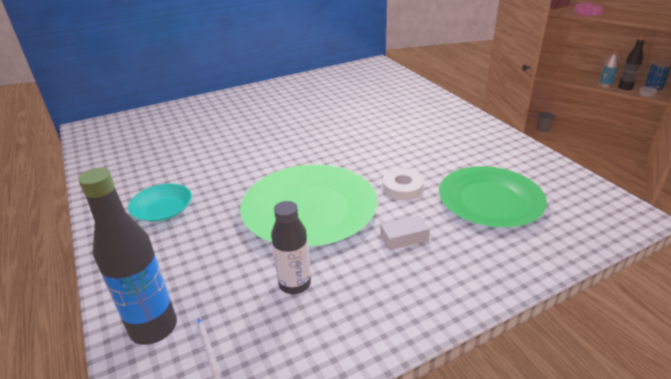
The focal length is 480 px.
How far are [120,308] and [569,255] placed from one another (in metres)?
0.608

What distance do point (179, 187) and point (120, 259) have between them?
0.340 meters

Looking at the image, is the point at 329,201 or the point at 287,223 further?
the point at 329,201

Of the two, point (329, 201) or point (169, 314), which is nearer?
point (169, 314)

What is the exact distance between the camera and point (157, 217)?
0.807 meters

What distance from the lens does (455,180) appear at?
85.0cm

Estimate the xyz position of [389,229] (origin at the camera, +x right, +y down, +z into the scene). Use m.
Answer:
(0.082, 0.060, 0.726)

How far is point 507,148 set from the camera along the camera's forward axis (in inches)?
37.52

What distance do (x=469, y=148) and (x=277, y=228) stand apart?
505 millimetres

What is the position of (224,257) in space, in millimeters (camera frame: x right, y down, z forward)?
(-165, 101, 727)

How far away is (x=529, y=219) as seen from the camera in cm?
75.0

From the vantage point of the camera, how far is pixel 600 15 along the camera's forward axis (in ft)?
6.534

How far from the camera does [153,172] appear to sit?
92.9 centimetres

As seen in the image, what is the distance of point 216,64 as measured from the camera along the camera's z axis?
1.200 meters

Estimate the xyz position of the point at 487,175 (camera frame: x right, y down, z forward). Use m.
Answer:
(0.273, -0.025, 0.860)

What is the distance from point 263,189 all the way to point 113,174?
30.6cm

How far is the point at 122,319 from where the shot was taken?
584 mm

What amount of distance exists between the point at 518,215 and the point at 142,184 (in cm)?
66.0

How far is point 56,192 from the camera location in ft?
6.992

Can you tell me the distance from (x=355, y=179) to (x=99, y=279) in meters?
0.429
